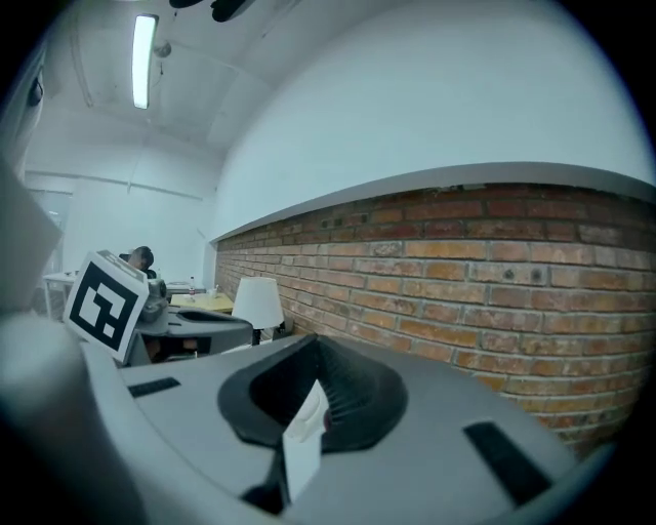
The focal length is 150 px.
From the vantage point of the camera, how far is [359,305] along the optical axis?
1.734ft

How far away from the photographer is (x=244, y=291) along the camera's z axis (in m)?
0.529

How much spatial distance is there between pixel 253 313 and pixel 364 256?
17.28 inches

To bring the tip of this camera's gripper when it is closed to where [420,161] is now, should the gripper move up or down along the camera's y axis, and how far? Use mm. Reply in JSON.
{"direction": "up", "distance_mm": 289}

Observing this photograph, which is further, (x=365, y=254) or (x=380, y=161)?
(x=365, y=254)

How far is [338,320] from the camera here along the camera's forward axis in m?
0.578

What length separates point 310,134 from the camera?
0.569 metres

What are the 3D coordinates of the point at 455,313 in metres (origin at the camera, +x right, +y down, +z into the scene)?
(0.347, 0.137, 0.329)

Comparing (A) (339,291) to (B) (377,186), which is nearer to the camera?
(B) (377,186)

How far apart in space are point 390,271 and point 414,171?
11.50 inches

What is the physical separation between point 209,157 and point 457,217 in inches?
122.57

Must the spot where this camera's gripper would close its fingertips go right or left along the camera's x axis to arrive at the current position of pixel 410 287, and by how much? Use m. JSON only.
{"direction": "right", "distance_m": 0.260}

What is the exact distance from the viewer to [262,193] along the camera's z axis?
0.803 m

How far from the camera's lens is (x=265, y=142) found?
89.7 cm

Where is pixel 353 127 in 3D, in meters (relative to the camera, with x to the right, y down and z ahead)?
(0.095, -0.452, 0.422)

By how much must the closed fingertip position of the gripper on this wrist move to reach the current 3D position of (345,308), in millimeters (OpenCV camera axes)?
(85, 121, 457)

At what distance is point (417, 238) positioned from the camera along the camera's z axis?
418mm

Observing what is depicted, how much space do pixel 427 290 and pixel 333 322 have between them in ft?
1.199

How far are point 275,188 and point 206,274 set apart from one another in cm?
206.6

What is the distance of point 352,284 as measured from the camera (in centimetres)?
55.6

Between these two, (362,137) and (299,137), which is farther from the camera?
(299,137)

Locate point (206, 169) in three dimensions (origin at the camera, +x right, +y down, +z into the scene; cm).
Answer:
(-186.4, -145.3, 187.4)

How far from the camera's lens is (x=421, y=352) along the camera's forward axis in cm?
37.1

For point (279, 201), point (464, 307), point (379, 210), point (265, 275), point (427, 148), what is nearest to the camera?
point (427, 148)

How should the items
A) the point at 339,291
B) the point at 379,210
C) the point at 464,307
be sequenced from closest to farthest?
the point at 464,307 → the point at 379,210 → the point at 339,291

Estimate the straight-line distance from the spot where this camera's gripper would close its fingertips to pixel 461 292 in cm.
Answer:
42.8

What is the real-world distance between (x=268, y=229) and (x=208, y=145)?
2.295 meters
